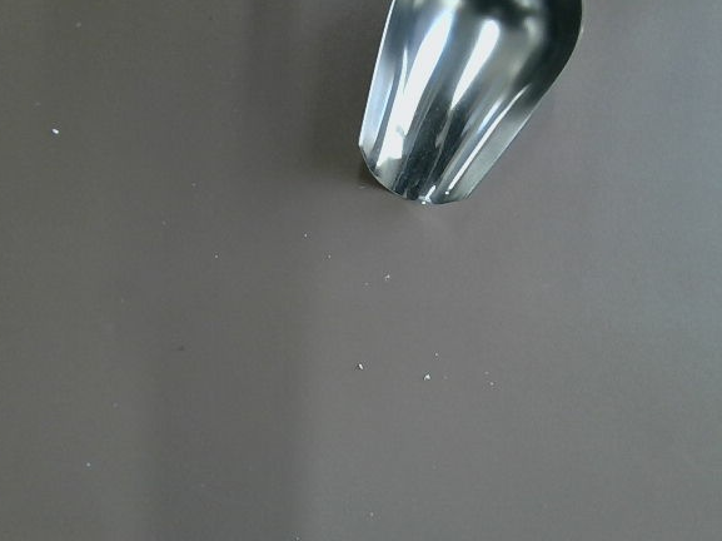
distance the spot at pixel <43, 385> and the spot at pixel <84, 282>
In centimeters, please. Round it. Reply in plain English. Answer: The spot at pixel <43, 385> and the spot at pixel <84, 282> sit about 7 centimeters from each other.
Find the distance between the spot at pixel <643, 254> and the spot at pixel <713, 39>. In centimeters, please. Round it. Reply in plain English. Answer: A string stretched from the spot at pixel <643, 254> to the spot at pixel <713, 39> would measure 13 centimeters.
Say the depth of the spot at pixel <219, 13>. In centimeters, please. Round it. Reply in plain English. Answer: The depth at the spot at pixel <219, 13> is 34 centimeters.
Can you tell how far the spot at pixel <302, 540> is from the camera? In centimeters, please. Round it. Reply in plain English. Answer: The depth of the spot at pixel <302, 540> is 34 centimeters.
How far apart are the spot at pixel <302, 540> and the spot at pixel <708, 180> in real space, point to point? In centimeters, please. Round it. Reply in plain English. Answer: A straight line from the spot at pixel <302, 540> to the spot at pixel <708, 180> would be 32 centimeters long.
Is the camera more than 44 centimeters away from the spot at pixel <708, 180>? Answer: no
Looking at this photo, what's the depth of the spot at pixel <643, 254>? In centimeters, please. Round it. Reply in plain English. Answer: The z-distance from the camera to the spot at pixel <643, 254> is 34 centimeters.
